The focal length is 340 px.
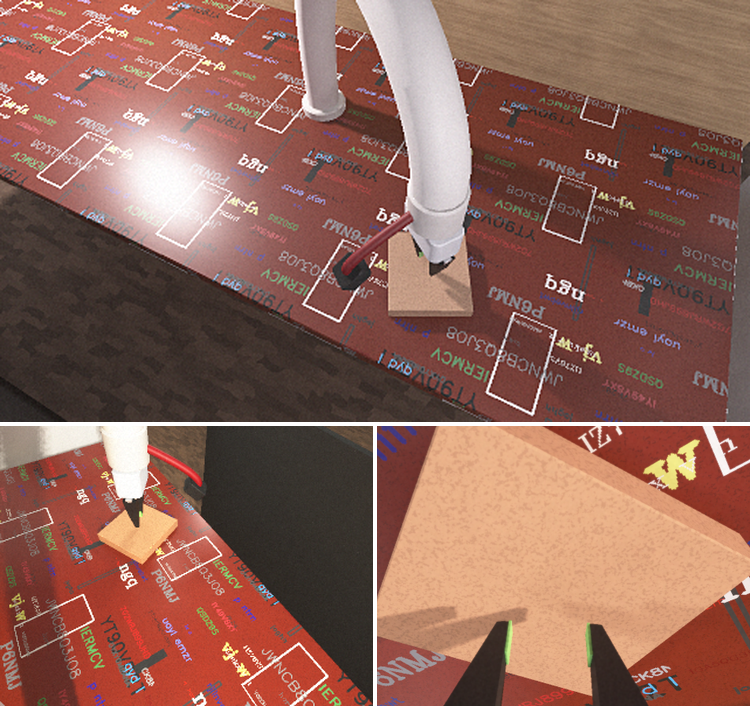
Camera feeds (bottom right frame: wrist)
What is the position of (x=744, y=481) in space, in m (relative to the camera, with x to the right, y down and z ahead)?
(0.075, -0.036, 0.148)

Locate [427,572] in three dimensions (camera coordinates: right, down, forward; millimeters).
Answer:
(-58, 3, 141)

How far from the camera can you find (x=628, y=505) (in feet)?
0.409

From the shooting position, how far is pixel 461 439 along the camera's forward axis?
0.341ft

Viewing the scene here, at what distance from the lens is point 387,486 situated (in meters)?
0.138

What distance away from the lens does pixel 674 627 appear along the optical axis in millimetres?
175

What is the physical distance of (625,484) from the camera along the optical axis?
0.423ft

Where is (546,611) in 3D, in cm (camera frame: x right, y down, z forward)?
(-0.8, 2.1, 16.2)

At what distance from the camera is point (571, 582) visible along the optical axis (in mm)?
150

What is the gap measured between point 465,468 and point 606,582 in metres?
0.076

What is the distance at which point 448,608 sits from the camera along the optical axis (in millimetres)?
157

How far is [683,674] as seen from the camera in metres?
0.252

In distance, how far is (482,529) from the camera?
0.128 metres

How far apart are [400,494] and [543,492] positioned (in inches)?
2.65
